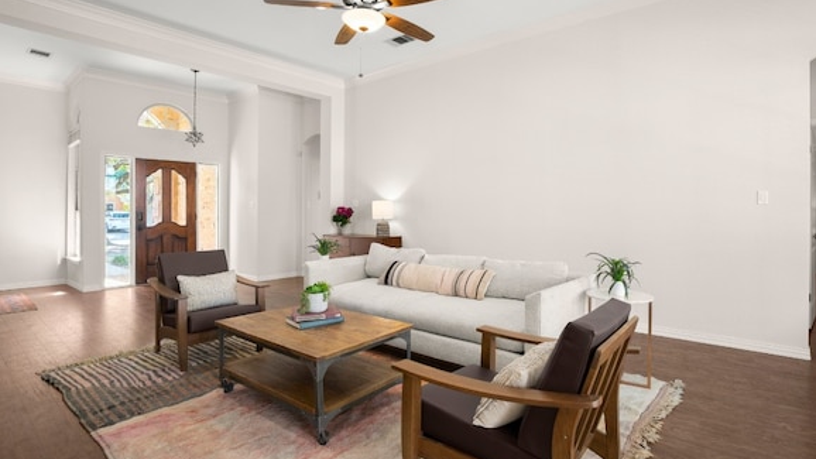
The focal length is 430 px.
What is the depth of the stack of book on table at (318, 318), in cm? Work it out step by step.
Edge pixels: (286, 320), (344, 317)
Real size ≈ 39.0 cm
Size in pixels = √((344 - 286)² + (320 - 317)²) = 58 px
Depth = focal length × real size / size in pixels = 430 × 39.0 / 58 = 289.1 cm
